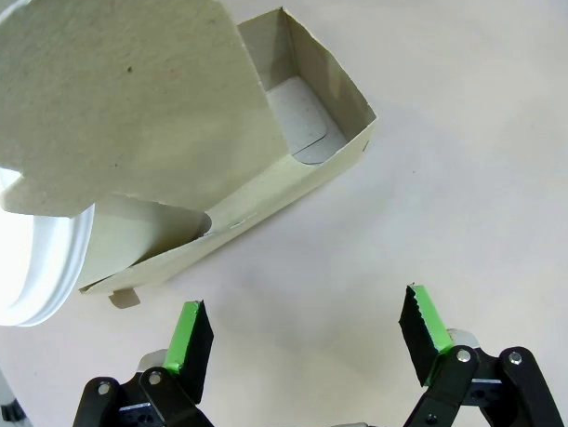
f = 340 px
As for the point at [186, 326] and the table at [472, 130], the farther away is the table at [472, 130].
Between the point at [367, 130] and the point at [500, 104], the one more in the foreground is the point at [367, 130].
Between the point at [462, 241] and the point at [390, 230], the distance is 5.6 cm.
